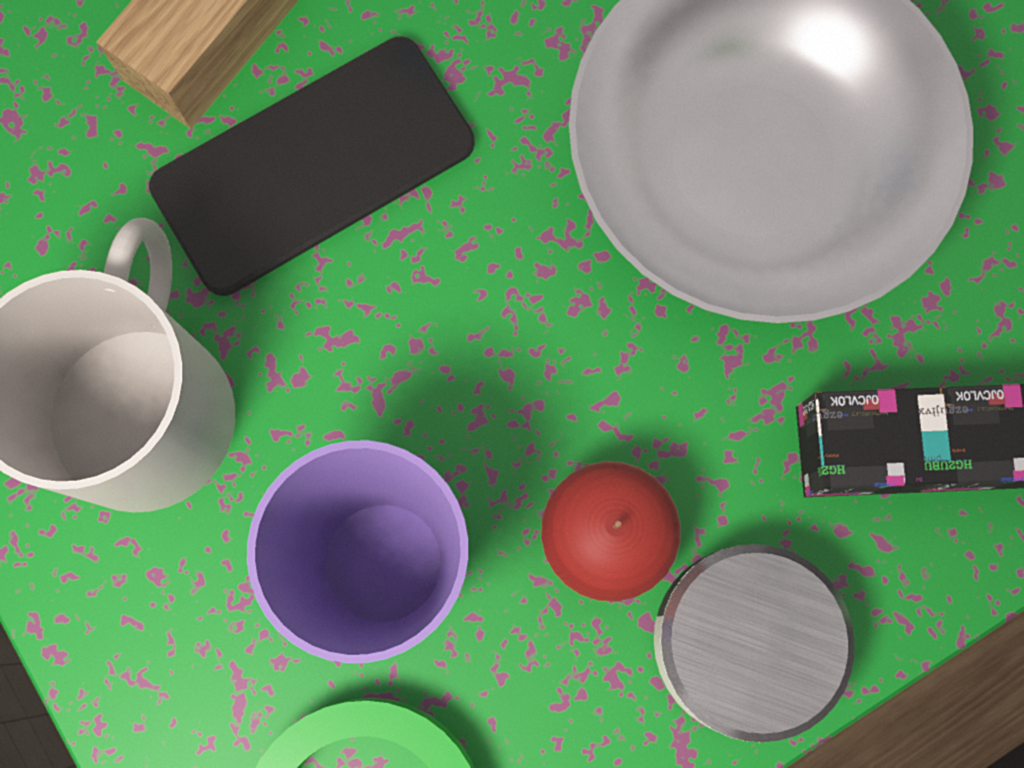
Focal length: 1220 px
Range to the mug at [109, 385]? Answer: approximately 58.5 centimeters
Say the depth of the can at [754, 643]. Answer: approximately 53.2 centimeters
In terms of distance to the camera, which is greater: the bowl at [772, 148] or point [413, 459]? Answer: the bowl at [772, 148]
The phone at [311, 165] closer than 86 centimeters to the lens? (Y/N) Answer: Y
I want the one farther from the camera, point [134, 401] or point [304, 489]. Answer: point [134, 401]
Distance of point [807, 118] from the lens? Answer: approximately 61.3 centimeters
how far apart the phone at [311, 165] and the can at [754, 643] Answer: approximately 30.9 centimeters
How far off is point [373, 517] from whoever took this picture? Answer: approximately 57.3 centimeters
